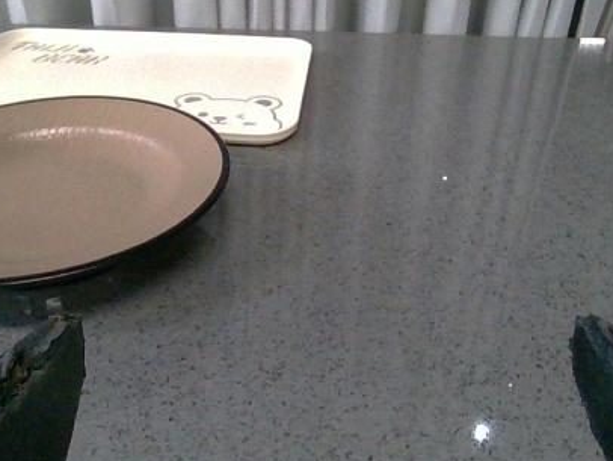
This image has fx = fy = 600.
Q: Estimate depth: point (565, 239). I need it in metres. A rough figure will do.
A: 0.39
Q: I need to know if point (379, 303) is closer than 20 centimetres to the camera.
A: No
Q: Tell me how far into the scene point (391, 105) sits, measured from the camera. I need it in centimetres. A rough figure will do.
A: 58
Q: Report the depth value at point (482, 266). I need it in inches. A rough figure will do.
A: 14
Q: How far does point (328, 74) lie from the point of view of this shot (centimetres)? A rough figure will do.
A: 64
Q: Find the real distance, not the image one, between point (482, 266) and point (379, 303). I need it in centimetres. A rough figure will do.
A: 7
